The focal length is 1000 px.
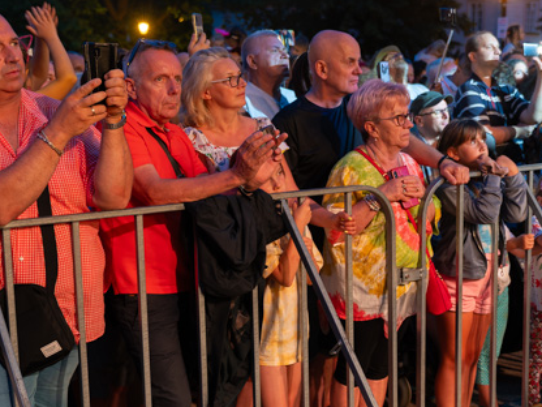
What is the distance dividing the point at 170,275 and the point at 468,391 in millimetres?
1916

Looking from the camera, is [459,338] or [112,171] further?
[459,338]

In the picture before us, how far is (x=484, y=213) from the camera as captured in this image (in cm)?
462

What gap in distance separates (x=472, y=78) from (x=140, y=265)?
5.20 metres

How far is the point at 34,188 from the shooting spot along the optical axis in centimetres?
323

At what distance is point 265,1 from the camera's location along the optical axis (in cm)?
3218

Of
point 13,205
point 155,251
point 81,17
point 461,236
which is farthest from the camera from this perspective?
point 81,17

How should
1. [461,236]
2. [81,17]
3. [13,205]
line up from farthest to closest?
[81,17]
[461,236]
[13,205]

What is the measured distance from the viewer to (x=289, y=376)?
4.24 meters

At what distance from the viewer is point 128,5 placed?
31982mm

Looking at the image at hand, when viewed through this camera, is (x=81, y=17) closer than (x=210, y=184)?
No

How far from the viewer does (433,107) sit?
20.2 feet

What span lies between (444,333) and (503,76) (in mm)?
3894

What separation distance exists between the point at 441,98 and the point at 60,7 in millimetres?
24642

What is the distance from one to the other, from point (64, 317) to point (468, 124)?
2151mm

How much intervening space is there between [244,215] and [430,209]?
1221mm

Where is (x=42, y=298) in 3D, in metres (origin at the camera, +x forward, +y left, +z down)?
(3.43, 0.78, 0.32)

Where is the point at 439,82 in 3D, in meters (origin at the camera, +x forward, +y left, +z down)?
(8.90, -1.50, -1.07)

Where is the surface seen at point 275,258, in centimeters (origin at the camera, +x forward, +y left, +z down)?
(401, -2, 22)

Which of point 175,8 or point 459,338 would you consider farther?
point 175,8

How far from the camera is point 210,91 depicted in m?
4.23

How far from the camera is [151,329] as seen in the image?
3.81 meters

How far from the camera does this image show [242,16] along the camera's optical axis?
34.0m
